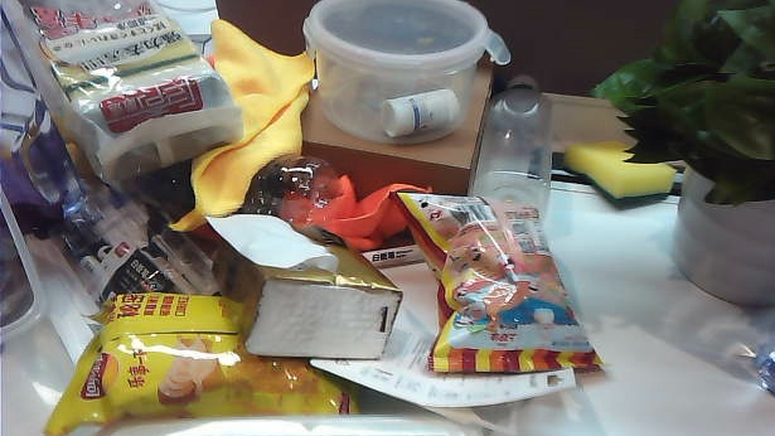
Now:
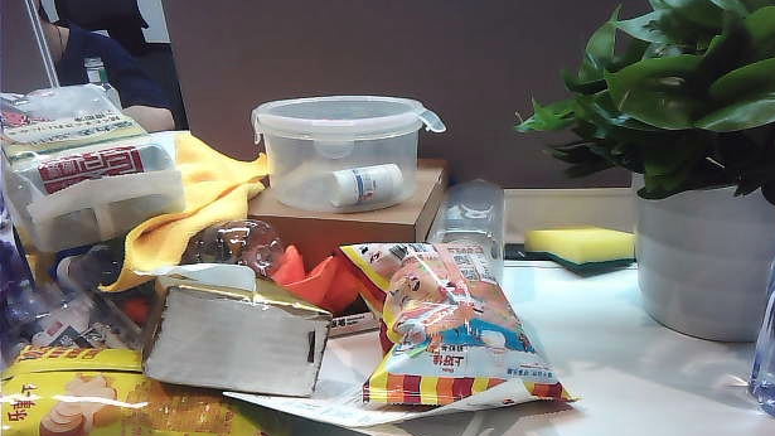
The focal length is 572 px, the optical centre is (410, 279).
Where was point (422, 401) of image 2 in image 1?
[477, 368]
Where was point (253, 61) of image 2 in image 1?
out of view
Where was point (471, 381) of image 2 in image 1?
[520, 352]
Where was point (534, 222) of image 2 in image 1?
[575, 131]
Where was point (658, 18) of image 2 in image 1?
[768, 15]
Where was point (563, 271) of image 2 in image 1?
[601, 200]
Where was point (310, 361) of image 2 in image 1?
[382, 331]
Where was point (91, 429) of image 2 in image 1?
[201, 393]
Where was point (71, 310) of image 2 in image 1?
[127, 219]
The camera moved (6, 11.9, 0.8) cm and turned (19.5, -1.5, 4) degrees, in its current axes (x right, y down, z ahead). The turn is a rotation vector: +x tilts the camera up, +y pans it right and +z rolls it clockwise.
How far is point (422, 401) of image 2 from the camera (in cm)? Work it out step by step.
In image 1: (477, 368)
Lens distortion: small
Without the rotation = (477, 368) rotated by (-19.5, 1.5, -4) degrees = (516, 582)
Disparity in y = 582 − 401 = 181 px
Pixels from centre = 582 − 279 = 303 px
Depth = (focal length × move down − pixels from centre × move ahead) ÷ disparity = (572 × 11.9 − 303 × 0.8) ÷ 181 = (6806.8 − 242.4) ÷ 181 = 6564.4 ÷ 181 = 36.3 cm
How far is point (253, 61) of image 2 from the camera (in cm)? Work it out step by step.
In image 1: out of view, so can't triangulate
Depth by eye ≈ 72.2 cm
